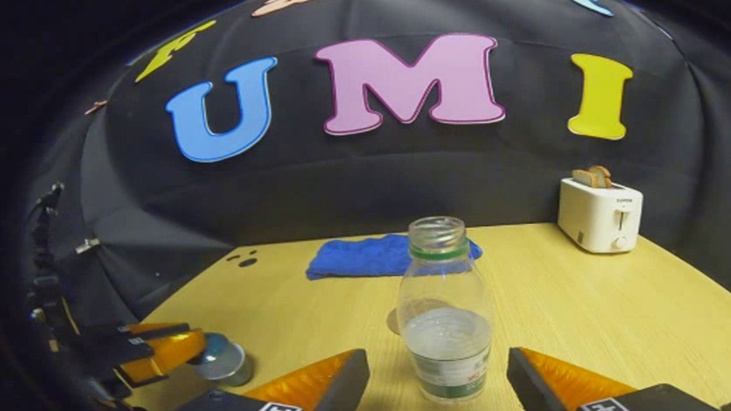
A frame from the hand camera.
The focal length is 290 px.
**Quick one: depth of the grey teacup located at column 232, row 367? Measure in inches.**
10.2 in

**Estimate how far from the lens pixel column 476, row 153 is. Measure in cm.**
65.1 cm

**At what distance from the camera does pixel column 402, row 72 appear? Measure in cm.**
60.0 cm

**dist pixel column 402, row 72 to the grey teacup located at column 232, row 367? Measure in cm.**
68.7 cm

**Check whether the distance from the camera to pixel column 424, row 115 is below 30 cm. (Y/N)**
N

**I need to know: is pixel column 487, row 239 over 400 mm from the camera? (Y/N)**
Y

